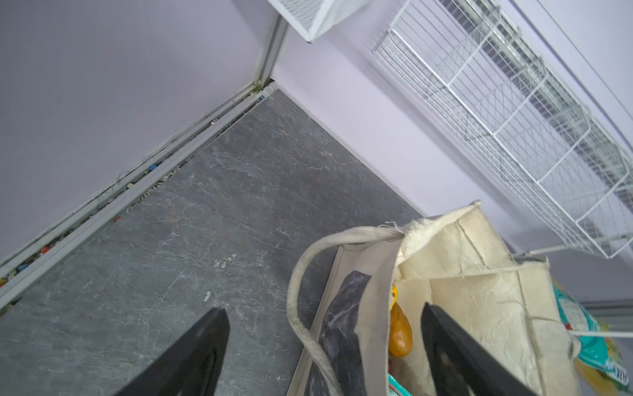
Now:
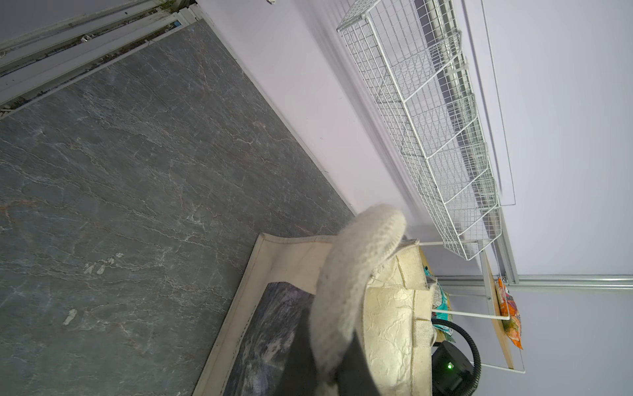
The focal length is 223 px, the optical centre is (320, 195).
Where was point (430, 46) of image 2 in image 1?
[472, 33]
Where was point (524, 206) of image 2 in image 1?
out of view
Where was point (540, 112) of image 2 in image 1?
out of view
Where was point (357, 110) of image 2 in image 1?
[414, 118]
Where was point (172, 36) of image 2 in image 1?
[260, 105]
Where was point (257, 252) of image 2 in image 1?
[335, 260]
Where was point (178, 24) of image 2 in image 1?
[263, 97]
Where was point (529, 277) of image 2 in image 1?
out of view
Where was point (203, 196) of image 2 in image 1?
[287, 213]
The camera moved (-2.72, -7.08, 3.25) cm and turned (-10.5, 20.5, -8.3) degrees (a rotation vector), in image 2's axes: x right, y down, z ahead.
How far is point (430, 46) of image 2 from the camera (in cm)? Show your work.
In image 1: (472, 33)
Lens distortion: small, but non-square pixels can throw off triangulation
Depth ≈ 38.7 cm
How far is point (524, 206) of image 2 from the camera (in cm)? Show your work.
In image 1: out of view, so can't triangulate
Depth ≈ 56.8 cm
